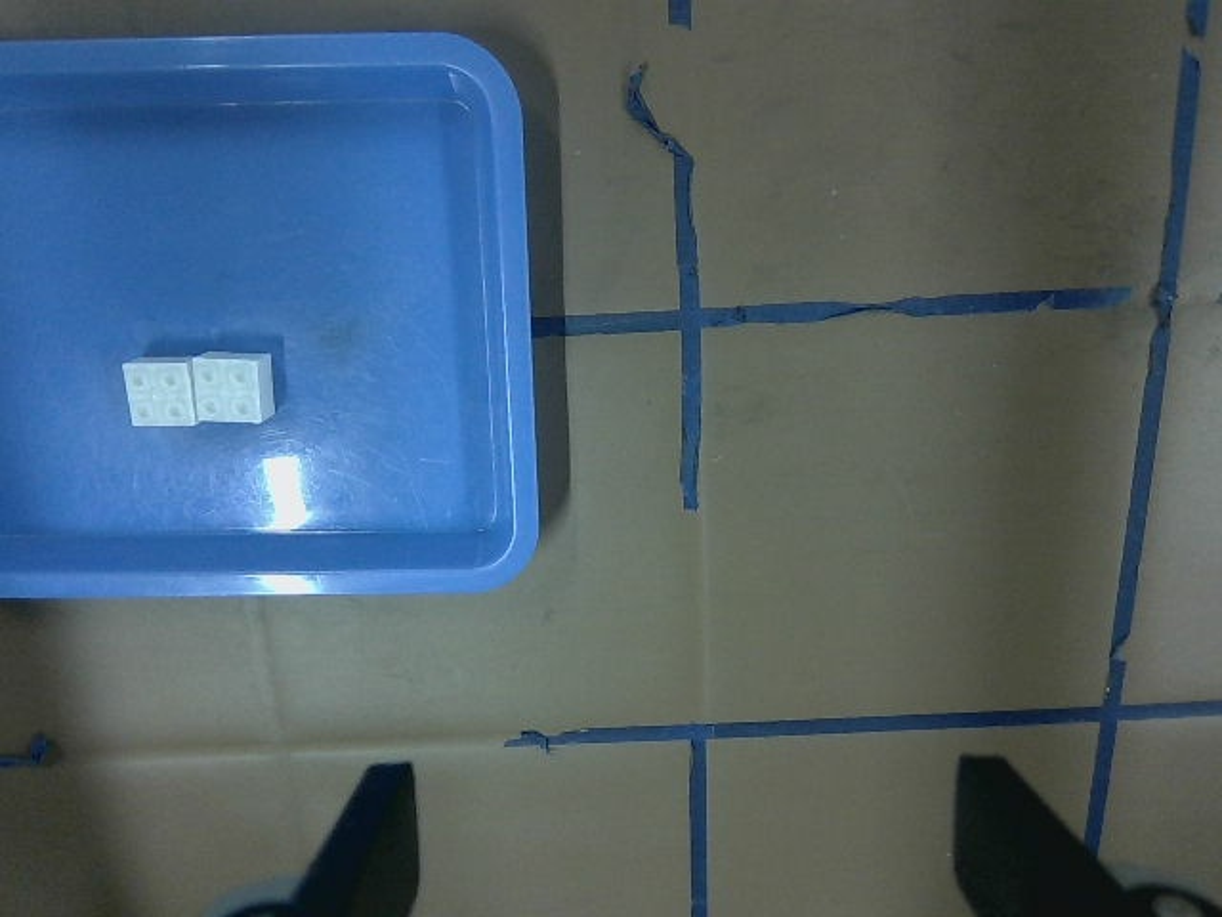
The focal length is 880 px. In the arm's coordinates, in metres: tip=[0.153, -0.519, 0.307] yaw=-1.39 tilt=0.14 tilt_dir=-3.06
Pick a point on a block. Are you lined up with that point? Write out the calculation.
Block: at (231, 381)
Where the gripper would land: (647, 432)
Offset right in the picture ≈ -0.206 m
Offset up in the picture ≈ 0.034 m
Picture right, in the arm's axes = (cos(yaw), sin(yaw)) = (cos(-1.39), sin(-1.39)) = (0.180, -0.984)
Picture up, in the arm's axes = (-sin(yaw), cos(yaw)) = (0.984, 0.180)
Move = offset right * picture right + offset up * picture up = -0.206 * (0.180, -0.984) + 0.034 * (0.984, 0.180) = (-0.004, 0.209) m
New position = tip + move = (0.153, -0.519) + (-0.004, 0.209) = (0.149, -0.310) m
Length of the move = sqrt((-0.004)^2 + 0.209^2) = 0.209 m
Lined up (within 0.02 m)? 0.209 >= 0.02, so no
